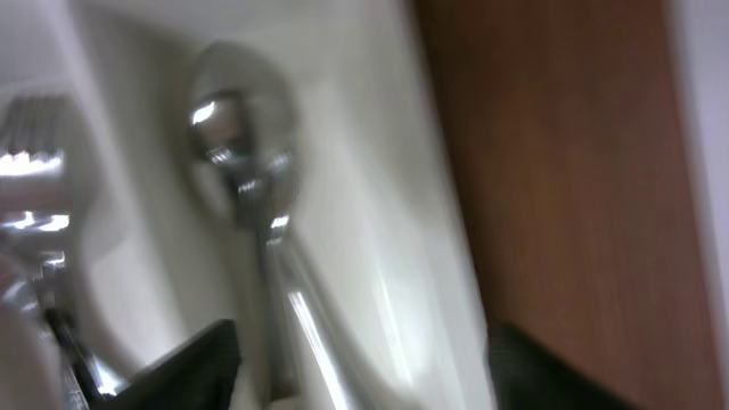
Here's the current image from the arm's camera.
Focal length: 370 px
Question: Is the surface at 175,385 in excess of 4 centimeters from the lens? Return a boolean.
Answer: True

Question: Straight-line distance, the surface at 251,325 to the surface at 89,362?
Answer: About 7.5 centimeters

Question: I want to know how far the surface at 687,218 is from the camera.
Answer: About 25.5 centimeters

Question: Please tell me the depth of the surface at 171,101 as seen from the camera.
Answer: About 17.4 centimeters

